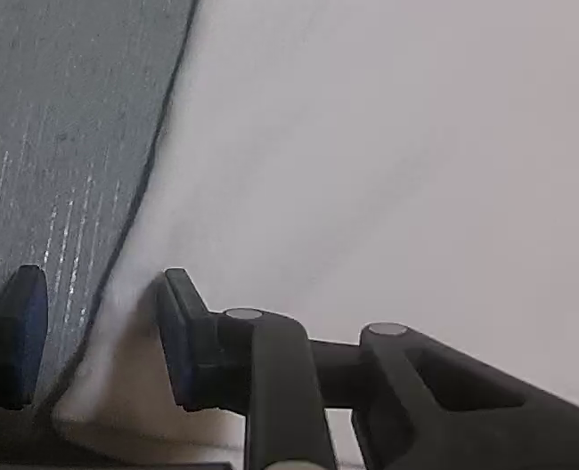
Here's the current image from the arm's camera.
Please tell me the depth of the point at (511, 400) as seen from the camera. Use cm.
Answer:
The camera is 8.8 centimetres from the point at (511, 400).
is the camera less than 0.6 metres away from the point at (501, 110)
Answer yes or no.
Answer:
Yes
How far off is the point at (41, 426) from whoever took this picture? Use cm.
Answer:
Close to 16.6 centimetres.
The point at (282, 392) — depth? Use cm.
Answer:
Depth: 8.8 centimetres.
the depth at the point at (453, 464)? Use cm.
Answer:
It's 7.0 centimetres away.
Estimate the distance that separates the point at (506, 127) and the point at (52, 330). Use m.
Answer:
Roughly 0.196 metres in a straight line.
